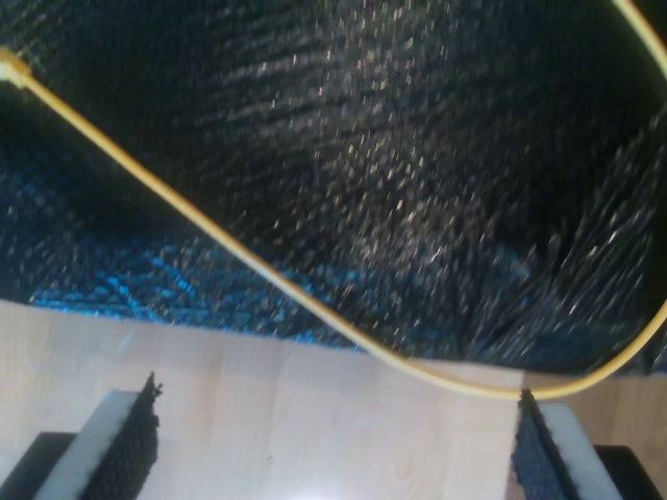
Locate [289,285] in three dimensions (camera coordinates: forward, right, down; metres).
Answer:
(0.384, -0.032, 0.023)

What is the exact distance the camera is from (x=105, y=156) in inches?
15.24

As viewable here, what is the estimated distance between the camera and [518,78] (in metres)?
0.391

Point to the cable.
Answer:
[282, 282]

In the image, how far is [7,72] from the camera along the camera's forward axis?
1.252 ft

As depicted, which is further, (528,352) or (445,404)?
(445,404)

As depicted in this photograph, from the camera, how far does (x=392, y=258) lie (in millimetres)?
388

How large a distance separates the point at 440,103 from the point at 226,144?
13.3cm

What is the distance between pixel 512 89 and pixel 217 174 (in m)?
0.188

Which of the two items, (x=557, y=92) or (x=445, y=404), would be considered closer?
(x=557, y=92)

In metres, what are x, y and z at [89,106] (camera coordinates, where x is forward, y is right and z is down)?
(0.386, -0.152, -0.085)

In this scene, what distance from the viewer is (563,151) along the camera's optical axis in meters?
0.391

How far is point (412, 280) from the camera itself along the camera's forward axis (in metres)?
0.389

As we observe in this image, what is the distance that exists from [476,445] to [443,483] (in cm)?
3.7

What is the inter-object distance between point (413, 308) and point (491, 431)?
12.8cm

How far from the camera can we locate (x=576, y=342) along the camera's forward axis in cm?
39.3

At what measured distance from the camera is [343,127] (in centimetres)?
38.8
